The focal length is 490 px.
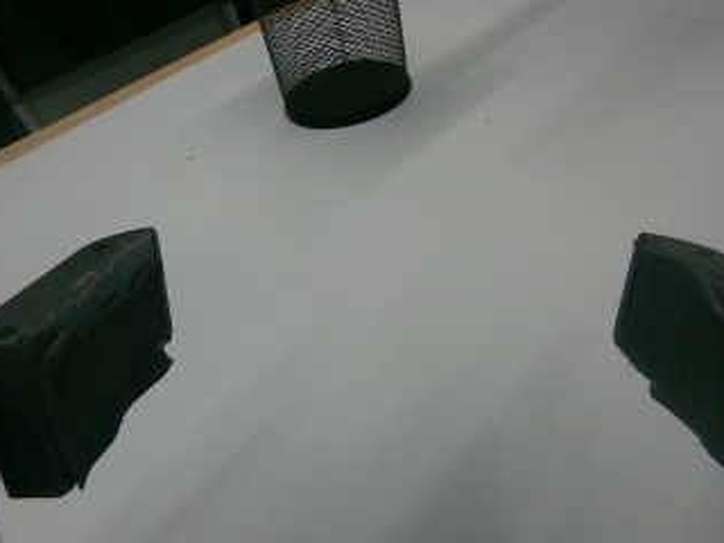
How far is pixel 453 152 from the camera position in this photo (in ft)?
0.828

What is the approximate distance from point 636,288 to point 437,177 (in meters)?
0.159

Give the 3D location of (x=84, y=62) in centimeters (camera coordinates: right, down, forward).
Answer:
(-87.3, -65.9, 152.7)

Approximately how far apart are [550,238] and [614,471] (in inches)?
3.69

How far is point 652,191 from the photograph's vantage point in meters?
0.204

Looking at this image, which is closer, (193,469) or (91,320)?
(91,320)

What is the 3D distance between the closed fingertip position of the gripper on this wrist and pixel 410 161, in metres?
0.156

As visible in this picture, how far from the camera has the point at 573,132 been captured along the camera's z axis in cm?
24.5

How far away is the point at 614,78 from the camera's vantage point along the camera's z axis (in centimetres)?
27.6

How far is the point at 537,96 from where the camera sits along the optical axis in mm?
277

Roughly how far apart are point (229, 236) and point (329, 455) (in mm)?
127

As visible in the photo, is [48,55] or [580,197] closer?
[580,197]

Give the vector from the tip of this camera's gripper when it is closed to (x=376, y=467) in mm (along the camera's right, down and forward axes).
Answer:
(1, 62, 35)

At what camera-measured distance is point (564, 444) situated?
0.137 m

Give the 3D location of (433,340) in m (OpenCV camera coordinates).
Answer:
(0.025, 0.024, 0.171)

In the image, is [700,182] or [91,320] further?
[700,182]

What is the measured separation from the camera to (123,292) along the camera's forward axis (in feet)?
0.250

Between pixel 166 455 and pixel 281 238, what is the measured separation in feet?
0.348

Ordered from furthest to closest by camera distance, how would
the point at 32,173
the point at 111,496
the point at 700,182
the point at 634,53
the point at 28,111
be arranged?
the point at 28,111, the point at 32,173, the point at 634,53, the point at 700,182, the point at 111,496

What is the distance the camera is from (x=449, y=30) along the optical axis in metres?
0.373

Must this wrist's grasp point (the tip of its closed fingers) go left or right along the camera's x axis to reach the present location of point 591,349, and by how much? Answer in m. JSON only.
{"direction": "right", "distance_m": 0.070}

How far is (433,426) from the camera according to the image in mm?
149

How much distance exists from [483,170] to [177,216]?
158 millimetres

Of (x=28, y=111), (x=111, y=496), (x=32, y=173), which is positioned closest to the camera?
(x=111, y=496)

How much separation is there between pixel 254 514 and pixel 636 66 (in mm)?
300

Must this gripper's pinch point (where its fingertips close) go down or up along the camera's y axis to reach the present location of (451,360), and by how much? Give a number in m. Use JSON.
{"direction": "down", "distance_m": 0.034}

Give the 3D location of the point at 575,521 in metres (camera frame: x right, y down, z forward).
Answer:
(0.054, 0.063, 0.123)
